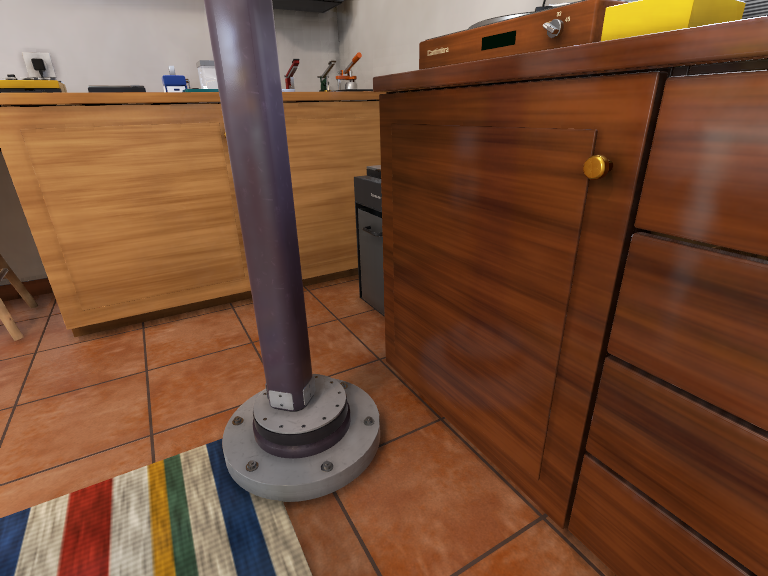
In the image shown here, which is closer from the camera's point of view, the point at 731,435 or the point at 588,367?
the point at 731,435

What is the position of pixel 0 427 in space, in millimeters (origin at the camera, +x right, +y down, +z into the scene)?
(-968, 352, 1053)

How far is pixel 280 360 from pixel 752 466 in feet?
2.417

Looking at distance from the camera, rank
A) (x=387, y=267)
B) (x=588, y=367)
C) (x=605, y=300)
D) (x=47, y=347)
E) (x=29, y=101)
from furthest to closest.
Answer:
(x=47, y=347) > (x=29, y=101) > (x=387, y=267) > (x=588, y=367) > (x=605, y=300)

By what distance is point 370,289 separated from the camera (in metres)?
1.618

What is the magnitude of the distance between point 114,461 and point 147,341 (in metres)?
0.574

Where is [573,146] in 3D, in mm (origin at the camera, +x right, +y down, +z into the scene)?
(239, -178, 525)

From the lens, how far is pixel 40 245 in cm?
128.2

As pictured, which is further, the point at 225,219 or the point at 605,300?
the point at 225,219

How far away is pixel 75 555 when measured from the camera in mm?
737

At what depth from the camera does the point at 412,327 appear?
989 mm

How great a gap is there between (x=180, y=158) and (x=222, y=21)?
870 mm

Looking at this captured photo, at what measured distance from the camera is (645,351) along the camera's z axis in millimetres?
506

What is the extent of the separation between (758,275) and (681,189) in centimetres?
10.9

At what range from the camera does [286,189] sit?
0.761 meters

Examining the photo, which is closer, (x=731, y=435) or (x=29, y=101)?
(x=731, y=435)

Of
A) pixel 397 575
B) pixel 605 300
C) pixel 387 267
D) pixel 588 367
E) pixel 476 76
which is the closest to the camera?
pixel 605 300

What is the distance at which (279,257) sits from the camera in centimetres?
77.6

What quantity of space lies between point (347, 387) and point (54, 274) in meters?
1.023

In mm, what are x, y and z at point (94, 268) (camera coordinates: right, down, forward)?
(-950, -64, 1369)

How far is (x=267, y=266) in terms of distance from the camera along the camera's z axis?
2.564ft

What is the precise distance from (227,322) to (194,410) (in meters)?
0.502

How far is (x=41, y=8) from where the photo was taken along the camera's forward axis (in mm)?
1547
